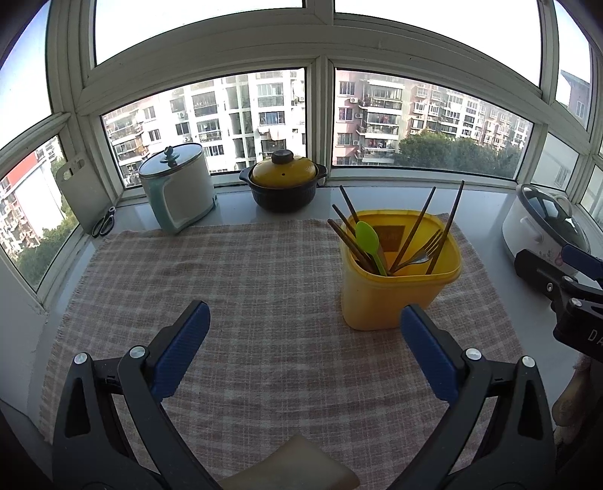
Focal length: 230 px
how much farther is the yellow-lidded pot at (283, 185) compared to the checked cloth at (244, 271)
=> 0.066m.
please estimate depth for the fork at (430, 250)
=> 0.283m.
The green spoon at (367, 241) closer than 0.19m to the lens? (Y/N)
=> N.
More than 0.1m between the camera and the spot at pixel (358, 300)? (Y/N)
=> Y.
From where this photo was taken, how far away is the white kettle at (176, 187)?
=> 0.422m.
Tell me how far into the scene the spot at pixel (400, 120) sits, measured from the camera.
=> 0.545m.
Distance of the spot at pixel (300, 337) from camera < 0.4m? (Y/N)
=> Y.
